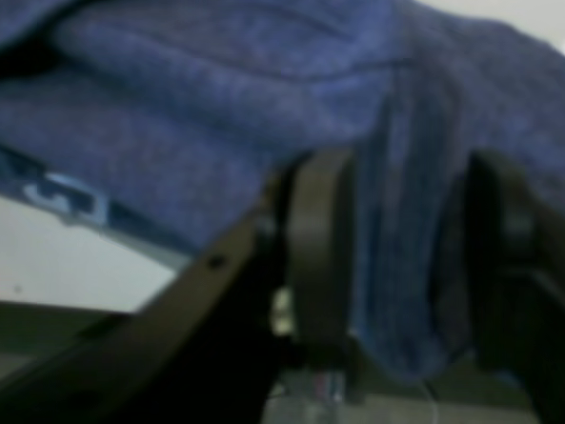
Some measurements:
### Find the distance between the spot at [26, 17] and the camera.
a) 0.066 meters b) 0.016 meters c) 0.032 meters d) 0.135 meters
d

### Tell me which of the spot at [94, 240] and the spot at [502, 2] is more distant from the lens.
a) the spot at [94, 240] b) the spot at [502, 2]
a

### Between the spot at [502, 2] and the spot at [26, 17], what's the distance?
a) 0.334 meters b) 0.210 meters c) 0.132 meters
c

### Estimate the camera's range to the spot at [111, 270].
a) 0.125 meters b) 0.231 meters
b

